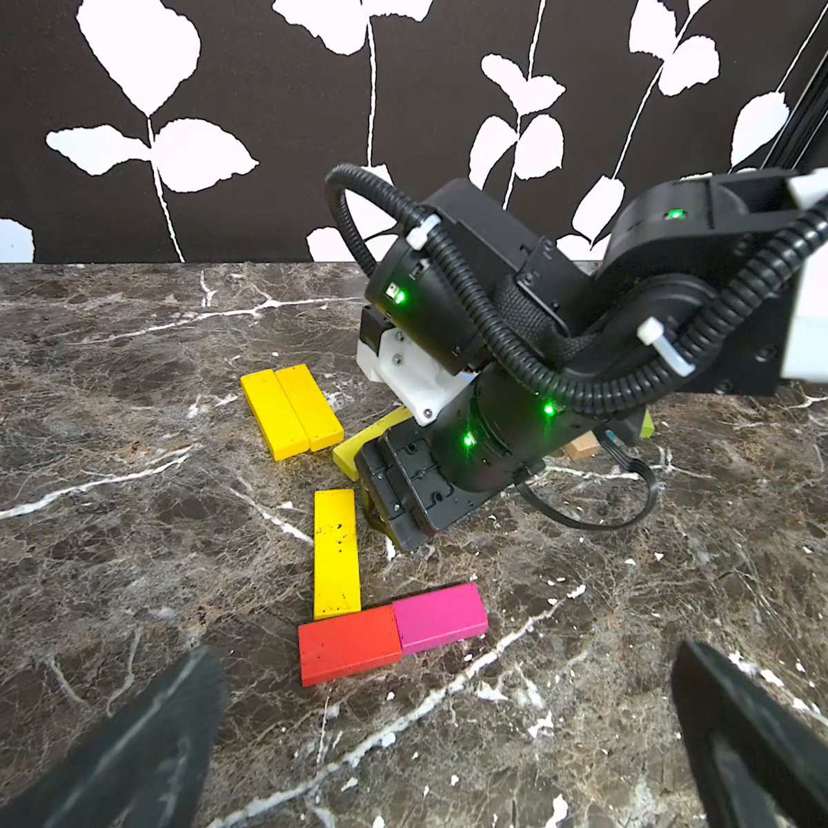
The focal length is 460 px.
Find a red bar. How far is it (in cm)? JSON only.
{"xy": [348, 645], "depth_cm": 28.2}
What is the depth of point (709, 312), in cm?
14.7
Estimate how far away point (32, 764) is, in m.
0.23
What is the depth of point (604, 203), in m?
0.73
